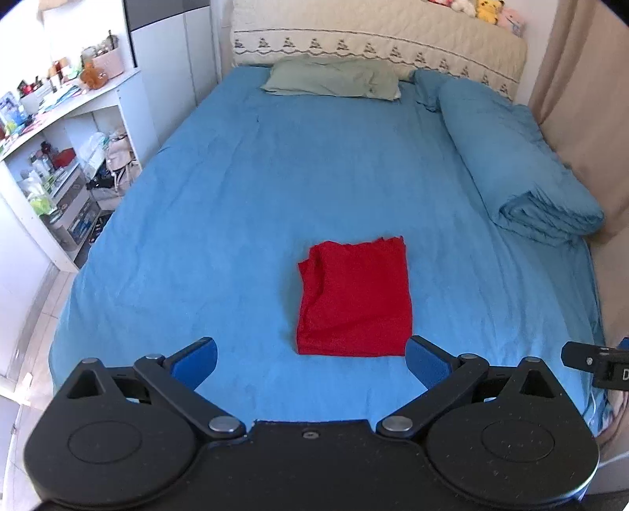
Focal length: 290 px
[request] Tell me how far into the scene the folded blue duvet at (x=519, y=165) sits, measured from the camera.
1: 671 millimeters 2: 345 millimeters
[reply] 1
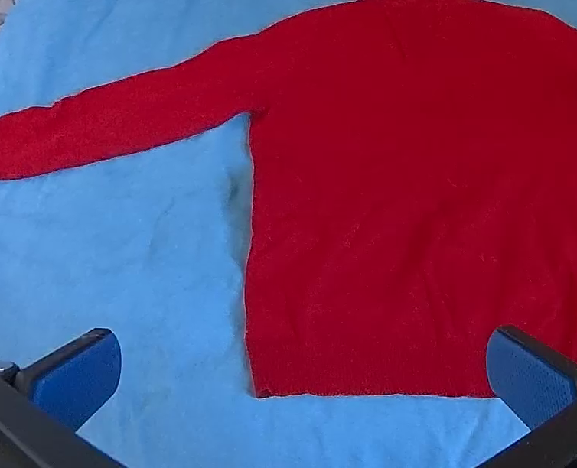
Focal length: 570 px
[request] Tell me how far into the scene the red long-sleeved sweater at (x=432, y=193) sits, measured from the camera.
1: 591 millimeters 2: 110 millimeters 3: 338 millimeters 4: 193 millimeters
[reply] 1
